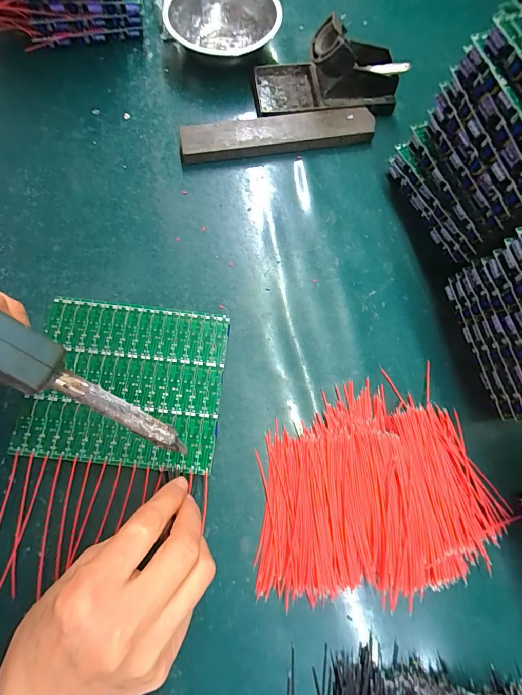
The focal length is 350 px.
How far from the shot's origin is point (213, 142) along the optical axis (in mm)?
329

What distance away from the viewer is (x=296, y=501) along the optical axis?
0.895 ft

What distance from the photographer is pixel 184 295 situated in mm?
309

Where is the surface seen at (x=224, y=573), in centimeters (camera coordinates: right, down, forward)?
(-2.7, 15.9, 26.4)

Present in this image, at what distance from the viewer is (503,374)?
0.285 meters

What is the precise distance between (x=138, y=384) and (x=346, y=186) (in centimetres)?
27.8

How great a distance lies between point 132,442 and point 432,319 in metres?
0.278

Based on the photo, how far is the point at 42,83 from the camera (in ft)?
1.128

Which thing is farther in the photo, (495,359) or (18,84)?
(18,84)

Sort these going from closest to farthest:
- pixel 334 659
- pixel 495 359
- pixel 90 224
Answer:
pixel 334 659
pixel 495 359
pixel 90 224

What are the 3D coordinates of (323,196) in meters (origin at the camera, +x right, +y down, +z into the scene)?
(0.063, -0.157, 0.341)

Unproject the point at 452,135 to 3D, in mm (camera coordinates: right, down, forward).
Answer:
(159, -178, 278)

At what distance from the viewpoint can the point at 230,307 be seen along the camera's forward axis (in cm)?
31.1

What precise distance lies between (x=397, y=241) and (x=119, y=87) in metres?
0.345

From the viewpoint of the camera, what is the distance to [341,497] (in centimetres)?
26.9

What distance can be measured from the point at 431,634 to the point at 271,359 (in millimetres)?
220

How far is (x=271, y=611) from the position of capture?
261 mm

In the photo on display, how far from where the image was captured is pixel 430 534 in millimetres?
263

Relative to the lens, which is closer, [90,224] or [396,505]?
[396,505]

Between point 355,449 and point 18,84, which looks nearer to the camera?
point 355,449

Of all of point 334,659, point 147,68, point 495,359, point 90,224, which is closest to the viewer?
point 334,659

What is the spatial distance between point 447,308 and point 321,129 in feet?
0.724

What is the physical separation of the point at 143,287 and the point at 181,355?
78mm
